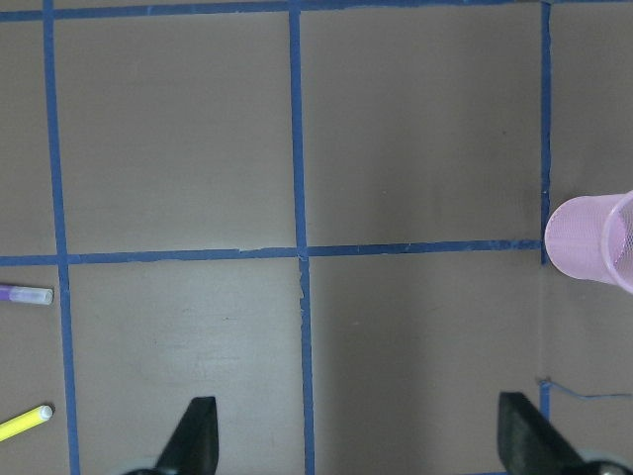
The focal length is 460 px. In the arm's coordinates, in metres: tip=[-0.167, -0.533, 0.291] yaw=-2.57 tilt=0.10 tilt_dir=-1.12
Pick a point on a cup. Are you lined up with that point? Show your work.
Cup: at (593, 243)
Going straight down, the gripper lands at: (331, 293)
Error right in the picture ≈ 0.213 m
Error up in the picture ≈ 0.047 m
Picture right, in the arm's axes = (cos(yaw), sin(yaw)) = (cos(-2.57), sin(-2.57)) = (-0.841, -0.541)
Picture up, in the arm's axes = (-sin(yaw), cos(yaw)) = (0.541, -0.841)
Move = error right × picture right + error up × picture up = 0.213 × (-0.841, -0.541) + 0.047 × (0.541, -0.841) = (-0.154, -0.155) m
Target = tip + move = (-0.167, -0.533) + (-0.154, -0.155) = (-0.321, -0.688) m
Distance to move = √((-0.154)² + (-0.155)²) = 0.218 m
Lined up (within 0.02 m)? 0.218 ≥ 0.02, so no
